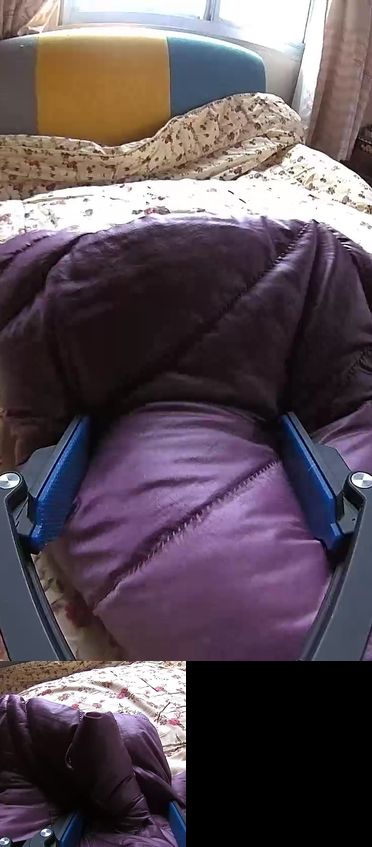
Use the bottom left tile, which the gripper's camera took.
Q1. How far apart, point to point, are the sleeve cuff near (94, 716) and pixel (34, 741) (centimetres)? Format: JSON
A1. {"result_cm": 5.3}

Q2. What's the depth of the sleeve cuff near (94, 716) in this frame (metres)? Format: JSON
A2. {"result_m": 0.089}

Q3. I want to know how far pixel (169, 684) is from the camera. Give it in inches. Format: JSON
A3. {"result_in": 11.8}

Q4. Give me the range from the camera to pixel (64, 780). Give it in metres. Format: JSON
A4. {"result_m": 0.111}

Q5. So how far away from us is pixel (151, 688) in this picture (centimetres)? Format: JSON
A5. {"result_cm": 29.1}

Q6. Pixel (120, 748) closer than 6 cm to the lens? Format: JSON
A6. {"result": false}

